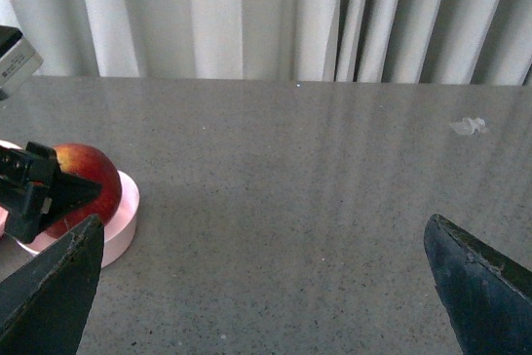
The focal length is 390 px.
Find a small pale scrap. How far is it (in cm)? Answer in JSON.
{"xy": [468, 127], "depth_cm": 57.8}
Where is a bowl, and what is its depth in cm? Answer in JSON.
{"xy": [122, 226], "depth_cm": 36.6}
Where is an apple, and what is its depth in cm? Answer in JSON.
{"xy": [88, 176], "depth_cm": 34.0}
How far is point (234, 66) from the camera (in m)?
0.694
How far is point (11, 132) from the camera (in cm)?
56.8
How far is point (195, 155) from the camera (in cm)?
51.8
